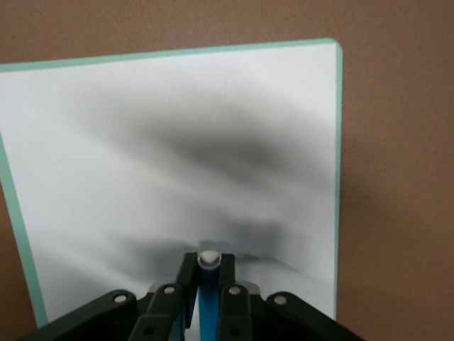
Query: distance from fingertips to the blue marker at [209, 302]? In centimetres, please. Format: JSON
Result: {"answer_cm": 1.8}
